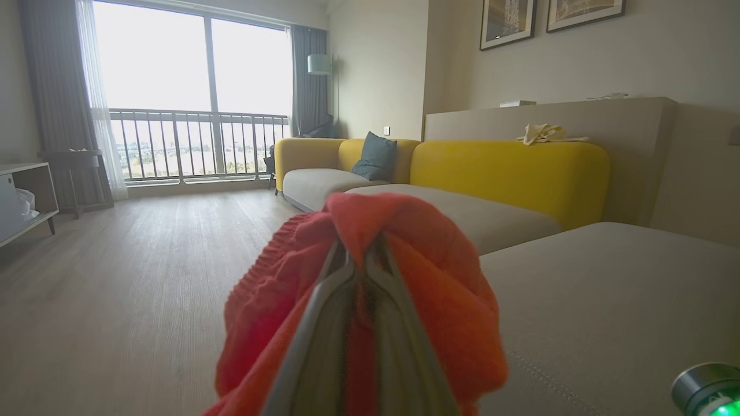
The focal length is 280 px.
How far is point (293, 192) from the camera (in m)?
2.502
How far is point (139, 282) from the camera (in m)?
1.282
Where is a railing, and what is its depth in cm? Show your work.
Location: (178, 145)
Edge pixels: (198, 177), (199, 111)
Size in pixels = √((199 - 198)² + (177 - 111)²) = 66 px
True size ≈ 72.2 cm
Distance from the camera = focal length × true size / size in pixels = 280 × 72.2 / 66 = 306.3 cm
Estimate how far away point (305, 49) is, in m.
3.493
